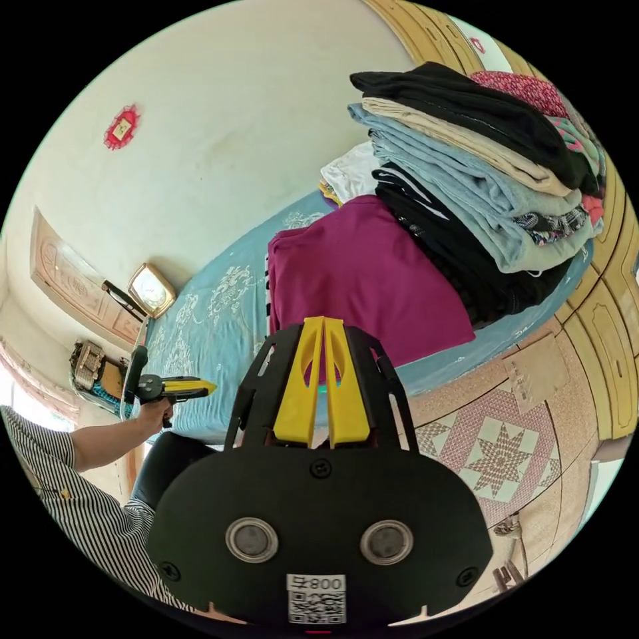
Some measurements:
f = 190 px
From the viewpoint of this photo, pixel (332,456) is 4.7 centimeters away.
